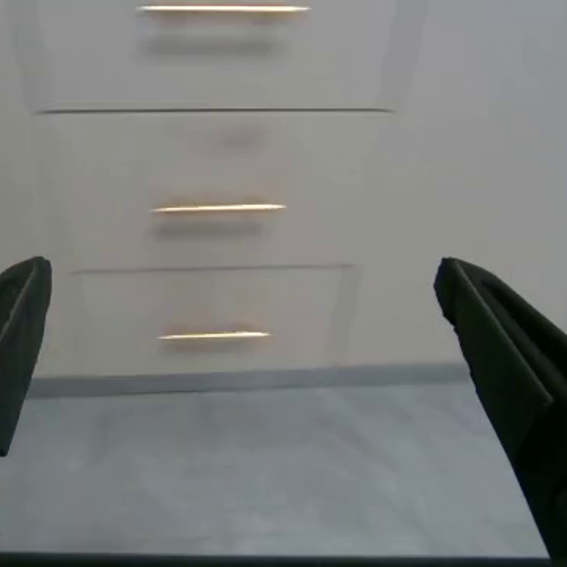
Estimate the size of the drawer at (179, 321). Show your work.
Physical span ~ 42.7 cm
Edges: (75, 324), (333, 317)
Span in the image = sqrt((333 - 75)**2 + (324 - 317)**2) = 258 px
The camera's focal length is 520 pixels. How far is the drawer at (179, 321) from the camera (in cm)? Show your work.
Distance = focal length * physical span / span in the image = 520 * 42.7 / 258 = 86.1 cm
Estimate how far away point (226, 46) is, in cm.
58.1
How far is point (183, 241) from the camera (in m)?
0.745
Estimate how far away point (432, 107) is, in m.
0.652
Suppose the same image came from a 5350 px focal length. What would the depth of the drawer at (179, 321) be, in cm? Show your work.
Distance = focal length * physical span / span in the image = 5350 * 42.7 / 258 = 885.4 cm
